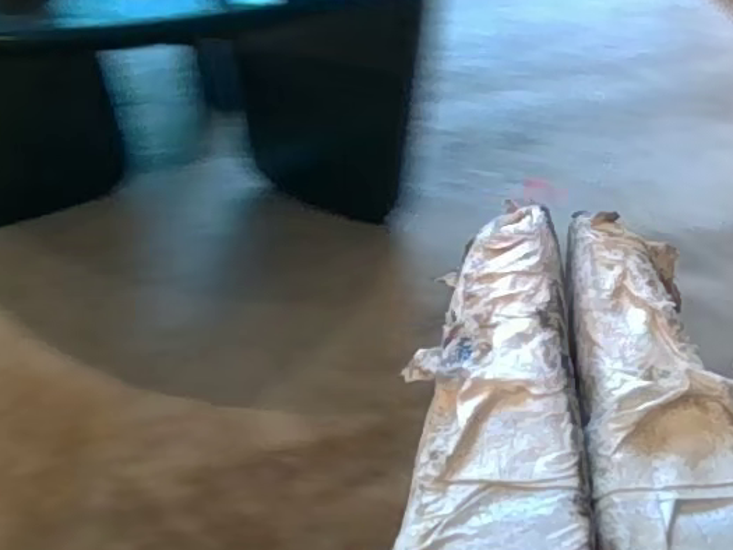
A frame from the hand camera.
Looking at this photo, what's the depth of the spot at pixel (684,161)? A rough figure will do. Answer in a sentence. -> The camera is 118 centimeters from the spot at pixel (684,161).
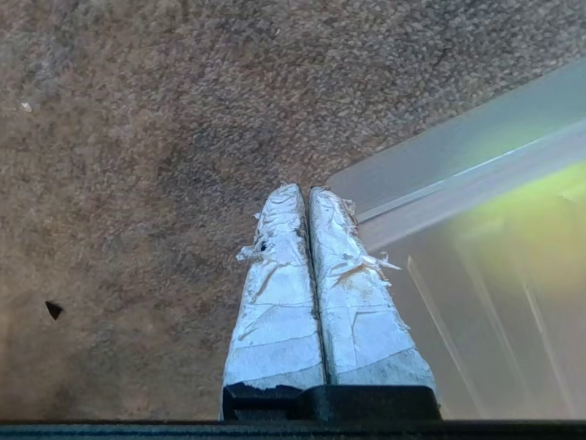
Looking at this photo, what's the depth of the spot at pixel (452,132)? A rough figure will do. Answer in a sentence. -> The camera is 20 centimeters from the spot at pixel (452,132).
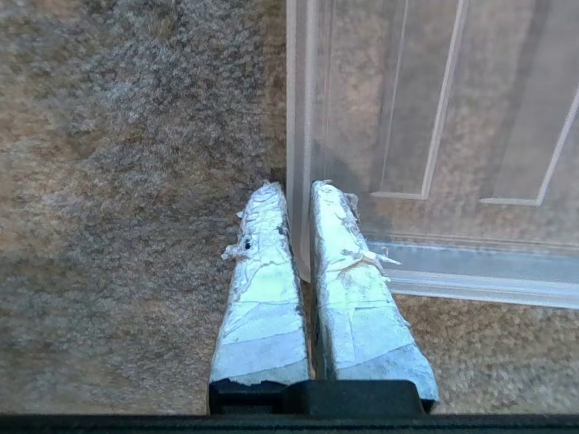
Looking at this photo, what's the depth of the spot at pixel (155,358)? A rough figure will do. Answer in a sentence. -> The camera is 14 centimeters from the spot at pixel (155,358).
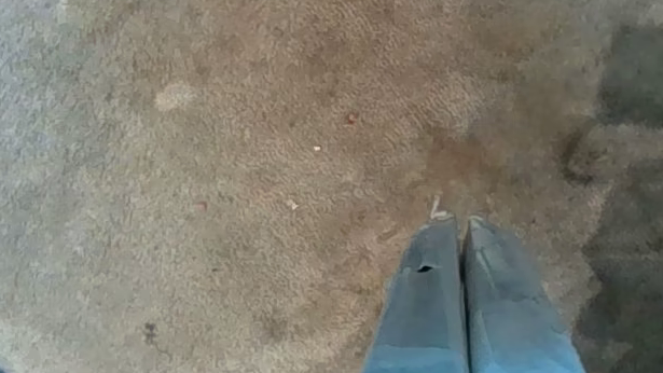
Looking at this photo, what's the depth of the spot at pixel (453,209)? A rough figure will do. Answer in a sentence. -> The camera is 48 centimeters from the spot at pixel (453,209).
